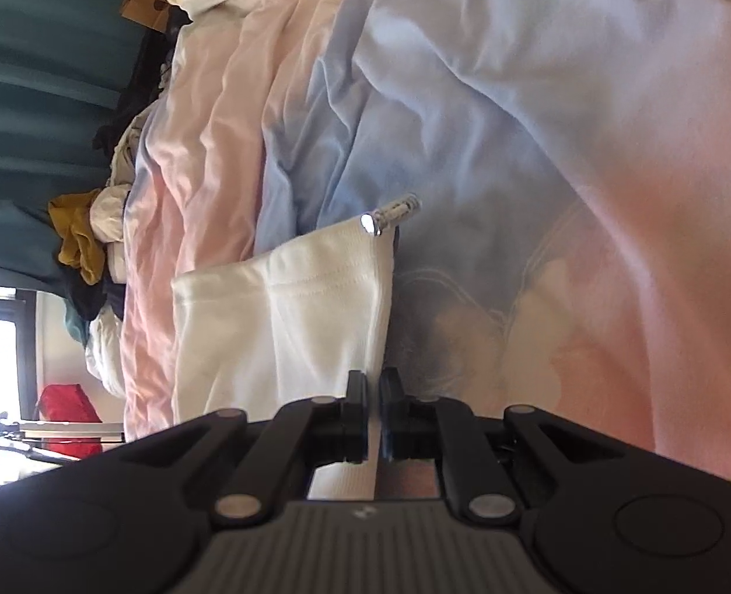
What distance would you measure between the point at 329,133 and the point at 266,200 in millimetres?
71

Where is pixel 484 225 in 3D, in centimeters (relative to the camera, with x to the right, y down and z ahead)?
(4.7, -2.8, 16.7)

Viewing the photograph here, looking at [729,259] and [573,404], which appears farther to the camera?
[573,404]

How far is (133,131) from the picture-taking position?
37.25 inches

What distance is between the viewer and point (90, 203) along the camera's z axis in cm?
100.1

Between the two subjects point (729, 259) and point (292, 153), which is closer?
point (729, 259)

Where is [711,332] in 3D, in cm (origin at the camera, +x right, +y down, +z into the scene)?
(9.7, 1.1, 9.4)

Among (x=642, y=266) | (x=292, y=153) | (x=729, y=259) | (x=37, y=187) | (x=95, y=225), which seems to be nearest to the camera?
(x=729, y=259)

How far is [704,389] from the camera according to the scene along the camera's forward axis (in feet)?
0.311

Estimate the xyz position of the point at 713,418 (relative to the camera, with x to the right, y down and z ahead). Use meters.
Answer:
(0.099, 0.036, 0.092)

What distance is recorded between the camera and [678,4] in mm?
94

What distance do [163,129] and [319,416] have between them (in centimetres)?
43.2

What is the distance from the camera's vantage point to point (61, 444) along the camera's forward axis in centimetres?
118.1

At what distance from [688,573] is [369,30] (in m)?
0.277

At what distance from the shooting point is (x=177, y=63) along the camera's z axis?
45.7 cm

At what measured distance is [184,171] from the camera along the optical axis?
0.379m

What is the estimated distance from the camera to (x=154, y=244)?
17.68 inches

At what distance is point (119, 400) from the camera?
1464mm

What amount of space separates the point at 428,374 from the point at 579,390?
0.066 m

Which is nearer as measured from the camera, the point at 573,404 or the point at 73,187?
the point at 573,404

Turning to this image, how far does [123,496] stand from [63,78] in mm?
1667

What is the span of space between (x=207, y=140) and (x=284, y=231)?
15.4cm

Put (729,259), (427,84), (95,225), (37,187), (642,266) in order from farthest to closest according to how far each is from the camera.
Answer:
(37,187)
(95,225)
(427,84)
(642,266)
(729,259)
